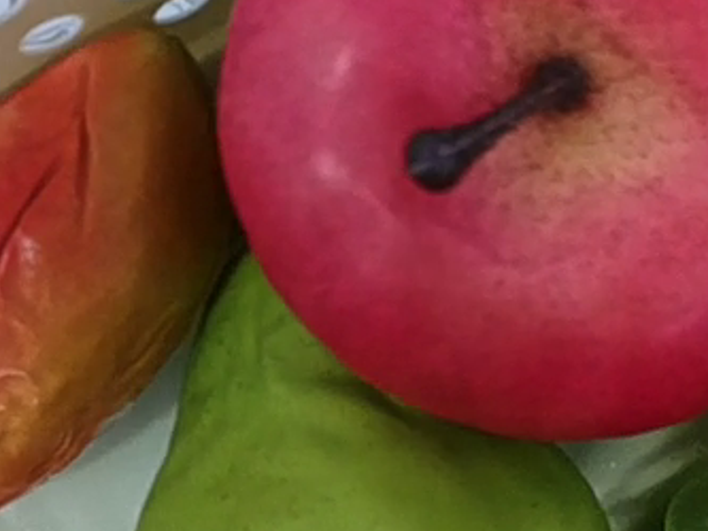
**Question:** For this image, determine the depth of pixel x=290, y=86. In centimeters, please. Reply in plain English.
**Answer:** Relative to the camera, pixel x=290, y=86 sits at a depth of 6.3 cm.

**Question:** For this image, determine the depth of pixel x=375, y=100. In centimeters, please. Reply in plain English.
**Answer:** Relative to the camera, pixel x=375, y=100 sits at a depth of 6.0 cm.

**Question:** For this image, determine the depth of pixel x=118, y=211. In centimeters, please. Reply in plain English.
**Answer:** Relative to the camera, pixel x=118, y=211 sits at a depth of 8.5 cm.

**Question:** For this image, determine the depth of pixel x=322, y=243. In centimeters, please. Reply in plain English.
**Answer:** Relative to the camera, pixel x=322, y=243 sits at a depth of 6.3 cm.

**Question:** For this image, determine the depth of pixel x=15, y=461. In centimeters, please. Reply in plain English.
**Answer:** Relative to the camera, pixel x=15, y=461 sits at a depth of 8.8 cm.

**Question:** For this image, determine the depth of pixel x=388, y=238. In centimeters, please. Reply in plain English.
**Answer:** Relative to the camera, pixel x=388, y=238 sits at a depth of 6.1 cm.

